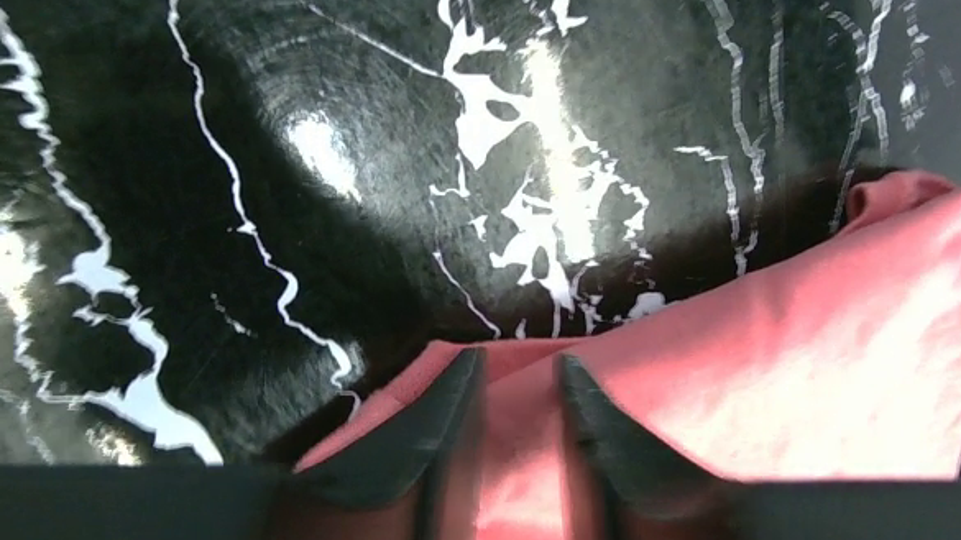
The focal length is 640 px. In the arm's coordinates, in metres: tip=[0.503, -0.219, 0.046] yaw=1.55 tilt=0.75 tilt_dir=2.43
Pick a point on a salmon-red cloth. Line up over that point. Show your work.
Salmon-red cloth: at (833, 365)
Spot straight below the gripper: (468, 329)
Offset right in the image: about 0.109 m
Offset up in the image: about -0.020 m
Image right, in the arm's axes = (cos(yaw), sin(yaw)) = (cos(1.55), sin(1.55)) = (0.021, 1.000)
Image up, in the arm's axes = (-sin(yaw), cos(yaw)) = (-1.000, 0.021)
Move = offset right * image right + offset up * image up = 0.109 * (0.021, 1.000) + (-0.020) * (-1.000, 0.021) = (0.022, 0.109) m
Goal = tip + move = (0.503, -0.219) + (0.022, 0.109) = (0.525, -0.110) m
Distance to move = sqrt(0.022^2 + 0.109^2) = 0.111 m
Lined up before moving (within 0.02 m)? 0.111 >= 0.02, so no
